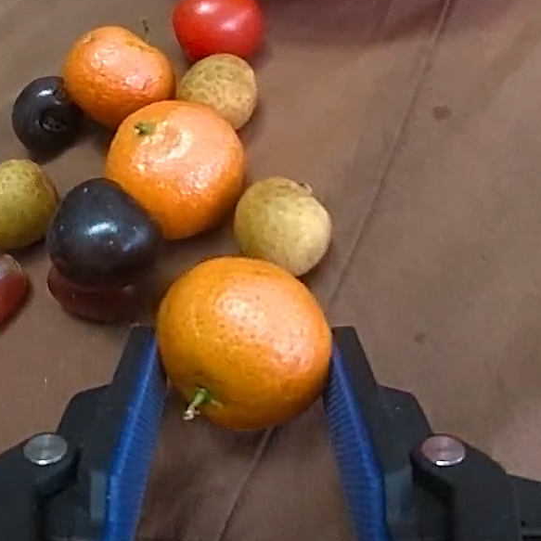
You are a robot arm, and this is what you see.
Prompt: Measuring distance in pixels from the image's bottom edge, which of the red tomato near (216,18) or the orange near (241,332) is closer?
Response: the orange

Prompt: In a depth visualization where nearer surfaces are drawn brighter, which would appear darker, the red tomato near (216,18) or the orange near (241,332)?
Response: the red tomato

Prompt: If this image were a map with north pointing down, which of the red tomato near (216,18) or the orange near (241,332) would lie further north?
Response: the orange

